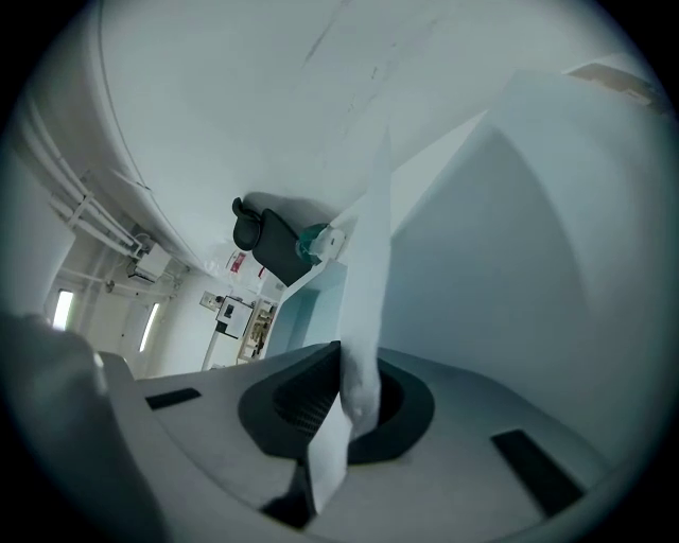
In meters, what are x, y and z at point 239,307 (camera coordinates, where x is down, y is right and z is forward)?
(0.585, -1.526, 2.127)

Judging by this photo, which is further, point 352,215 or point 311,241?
point 352,215

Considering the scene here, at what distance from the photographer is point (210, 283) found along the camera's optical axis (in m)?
4.386

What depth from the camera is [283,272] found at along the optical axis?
890 millimetres

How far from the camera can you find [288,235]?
1.976ft

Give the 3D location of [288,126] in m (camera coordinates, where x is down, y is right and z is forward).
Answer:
(-0.374, -0.142, 0.333)

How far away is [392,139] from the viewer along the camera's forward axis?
11.90 inches

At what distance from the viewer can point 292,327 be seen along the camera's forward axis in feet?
1.252

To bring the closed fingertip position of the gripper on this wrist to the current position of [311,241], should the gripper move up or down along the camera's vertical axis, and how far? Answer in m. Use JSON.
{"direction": "up", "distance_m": 0.114}

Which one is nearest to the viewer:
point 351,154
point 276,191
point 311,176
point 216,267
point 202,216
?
point 351,154

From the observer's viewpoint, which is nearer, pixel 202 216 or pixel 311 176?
pixel 311 176

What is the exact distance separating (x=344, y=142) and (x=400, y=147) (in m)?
0.139

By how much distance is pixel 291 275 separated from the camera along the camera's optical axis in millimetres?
871

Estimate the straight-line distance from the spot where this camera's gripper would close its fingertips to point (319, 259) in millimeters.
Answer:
274

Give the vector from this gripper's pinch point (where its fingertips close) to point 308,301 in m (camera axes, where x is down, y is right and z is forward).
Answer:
(0.031, -0.077, 0.284)

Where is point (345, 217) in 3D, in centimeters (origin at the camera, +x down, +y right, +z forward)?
(-15.1, 1.1, 47.3)

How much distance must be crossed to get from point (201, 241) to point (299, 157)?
176.6 centimetres

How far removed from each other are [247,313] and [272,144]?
236.2 centimetres

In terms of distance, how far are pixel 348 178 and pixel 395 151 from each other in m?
0.159

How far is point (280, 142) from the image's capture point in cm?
38.0

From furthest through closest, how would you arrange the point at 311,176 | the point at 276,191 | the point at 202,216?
the point at 202,216 → the point at 276,191 → the point at 311,176

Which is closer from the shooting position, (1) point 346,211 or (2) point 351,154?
(2) point 351,154

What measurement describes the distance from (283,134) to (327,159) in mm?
144

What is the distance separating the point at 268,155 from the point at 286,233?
285 millimetres

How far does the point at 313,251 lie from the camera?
0.357 metres

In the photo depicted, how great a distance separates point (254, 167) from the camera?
481mm

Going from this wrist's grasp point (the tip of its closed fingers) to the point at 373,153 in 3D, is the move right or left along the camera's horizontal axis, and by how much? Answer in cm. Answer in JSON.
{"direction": "right", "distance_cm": 8.7}
